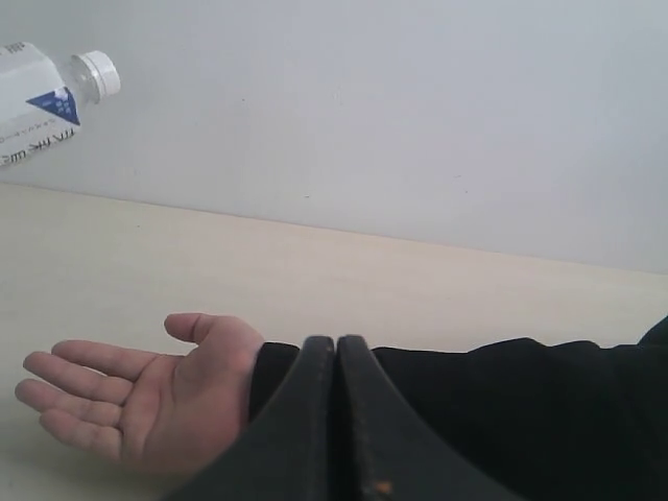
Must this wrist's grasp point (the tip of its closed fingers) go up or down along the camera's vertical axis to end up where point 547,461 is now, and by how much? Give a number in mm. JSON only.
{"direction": "down", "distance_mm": 67}

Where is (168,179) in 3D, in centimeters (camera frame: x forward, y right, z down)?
(72.3, -22.9, -7.3)

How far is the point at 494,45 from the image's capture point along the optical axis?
0.594 metres

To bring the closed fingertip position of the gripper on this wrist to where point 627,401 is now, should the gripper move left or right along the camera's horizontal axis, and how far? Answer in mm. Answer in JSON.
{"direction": "right", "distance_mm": 129}

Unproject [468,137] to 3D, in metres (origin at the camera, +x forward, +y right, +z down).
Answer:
(0.645, 0.170, -0.117)

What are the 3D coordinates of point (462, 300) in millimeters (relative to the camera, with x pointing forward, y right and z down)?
(582, 148, 78)

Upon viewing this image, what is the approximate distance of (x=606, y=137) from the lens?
2.050 feet

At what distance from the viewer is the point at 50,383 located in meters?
0.309

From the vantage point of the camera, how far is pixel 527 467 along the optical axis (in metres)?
0.227

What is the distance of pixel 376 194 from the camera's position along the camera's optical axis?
69.5cm

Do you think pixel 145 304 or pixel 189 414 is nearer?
pixel 189 414

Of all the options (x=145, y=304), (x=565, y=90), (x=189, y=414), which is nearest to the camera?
(x=189, y=414)

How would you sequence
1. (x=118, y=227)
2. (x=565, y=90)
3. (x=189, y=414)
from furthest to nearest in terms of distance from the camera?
(x=118, y=227), (x=565, y=90), (x=189, y=414)

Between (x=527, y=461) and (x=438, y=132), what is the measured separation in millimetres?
478

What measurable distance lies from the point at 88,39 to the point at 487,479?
2.372 ft

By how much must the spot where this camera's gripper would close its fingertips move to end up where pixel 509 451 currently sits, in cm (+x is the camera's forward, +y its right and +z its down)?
(11.1, 7.8, 6.4)

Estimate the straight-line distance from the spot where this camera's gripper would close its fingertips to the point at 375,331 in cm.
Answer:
39.8

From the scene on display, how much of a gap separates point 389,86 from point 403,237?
0.683ft

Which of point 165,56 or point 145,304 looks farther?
point 165,56

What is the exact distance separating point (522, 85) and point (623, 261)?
284 millimetres

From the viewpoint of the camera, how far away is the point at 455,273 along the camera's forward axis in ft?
2.091

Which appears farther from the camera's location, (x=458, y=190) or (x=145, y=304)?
(x=458, y=190)

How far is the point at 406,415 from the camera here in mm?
82

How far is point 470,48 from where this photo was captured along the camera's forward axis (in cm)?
59.8

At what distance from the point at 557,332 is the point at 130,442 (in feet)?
1.431

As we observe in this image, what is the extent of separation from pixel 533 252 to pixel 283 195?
1.153 feet

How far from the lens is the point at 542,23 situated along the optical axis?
578 millimetres
